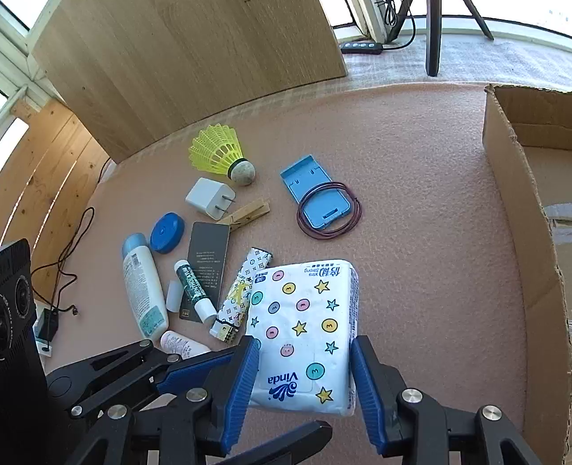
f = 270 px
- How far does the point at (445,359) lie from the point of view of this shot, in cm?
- Approximately 13.5 cm
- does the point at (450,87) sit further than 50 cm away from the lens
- No
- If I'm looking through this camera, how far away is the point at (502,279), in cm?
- Approximately 13.9 cm
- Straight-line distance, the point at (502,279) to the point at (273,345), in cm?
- Approximately 15.4 cm
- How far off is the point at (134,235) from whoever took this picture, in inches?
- Approximately 11.9 in
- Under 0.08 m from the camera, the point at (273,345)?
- No
